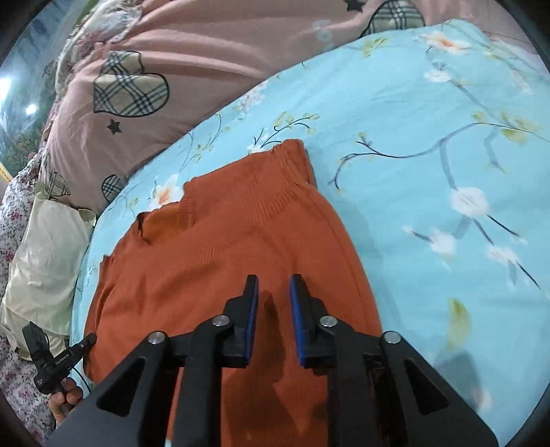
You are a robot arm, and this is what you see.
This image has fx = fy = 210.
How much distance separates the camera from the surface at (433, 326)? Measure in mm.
about 75 millimetres
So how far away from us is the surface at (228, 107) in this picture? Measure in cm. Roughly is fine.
about 34 centimetres
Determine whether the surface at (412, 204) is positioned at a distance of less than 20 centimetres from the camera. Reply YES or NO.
YES
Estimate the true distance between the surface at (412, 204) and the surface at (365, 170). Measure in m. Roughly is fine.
about 0.05 metres
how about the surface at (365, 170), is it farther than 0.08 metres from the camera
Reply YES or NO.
YES
